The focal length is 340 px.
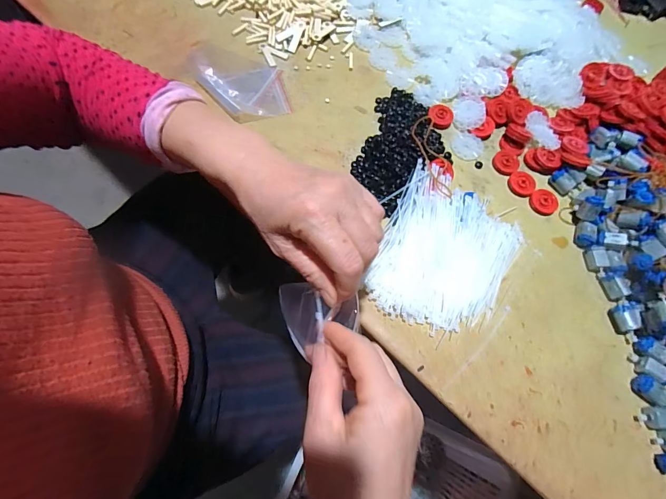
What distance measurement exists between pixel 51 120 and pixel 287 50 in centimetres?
29.8

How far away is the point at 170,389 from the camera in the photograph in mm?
356

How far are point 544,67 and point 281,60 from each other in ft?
1.205

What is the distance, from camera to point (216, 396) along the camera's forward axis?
0.448 m

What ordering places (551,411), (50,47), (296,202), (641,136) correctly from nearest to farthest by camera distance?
(296,202), (50,47), (551,411), (641,136)

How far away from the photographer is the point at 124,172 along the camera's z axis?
1.172 metres

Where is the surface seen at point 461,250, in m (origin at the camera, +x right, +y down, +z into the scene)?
(0.139, 0.001, 0.367)

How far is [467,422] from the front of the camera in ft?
1.034

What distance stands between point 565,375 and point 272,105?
0.446 m

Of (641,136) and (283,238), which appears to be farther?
(641,136)

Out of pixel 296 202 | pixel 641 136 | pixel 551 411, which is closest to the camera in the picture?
pixel 296 202

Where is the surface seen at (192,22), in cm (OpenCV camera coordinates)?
(-19.7, -31.9, 47.5)

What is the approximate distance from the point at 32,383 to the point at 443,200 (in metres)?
0.385

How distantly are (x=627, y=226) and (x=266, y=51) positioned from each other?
49.9 centimetres

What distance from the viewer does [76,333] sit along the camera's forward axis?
0.254 meters

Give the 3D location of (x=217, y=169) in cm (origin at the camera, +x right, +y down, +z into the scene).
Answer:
(-8.9, -6.2, 26.1)

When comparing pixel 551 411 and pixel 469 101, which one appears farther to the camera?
pixel 469 101

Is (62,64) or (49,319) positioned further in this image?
(62,64)

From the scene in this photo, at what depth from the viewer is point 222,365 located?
466 mm

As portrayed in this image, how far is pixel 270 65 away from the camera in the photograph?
0.460 metres

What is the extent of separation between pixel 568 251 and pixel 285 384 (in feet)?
1.329

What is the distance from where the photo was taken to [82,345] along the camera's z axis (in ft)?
0.836

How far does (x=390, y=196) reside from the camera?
390 mm
